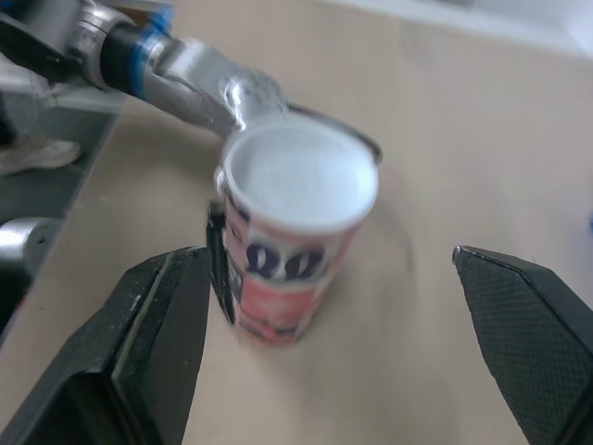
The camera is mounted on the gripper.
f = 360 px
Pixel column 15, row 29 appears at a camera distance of 27 cm.
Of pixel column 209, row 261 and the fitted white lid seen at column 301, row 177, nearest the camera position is pixel column 209, row 261.
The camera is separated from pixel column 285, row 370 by 24 cm.
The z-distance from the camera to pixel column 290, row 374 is 24 cm.
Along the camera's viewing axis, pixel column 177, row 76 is 28 cm out.
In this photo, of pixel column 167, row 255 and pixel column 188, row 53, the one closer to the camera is pixel column 167, row 255.
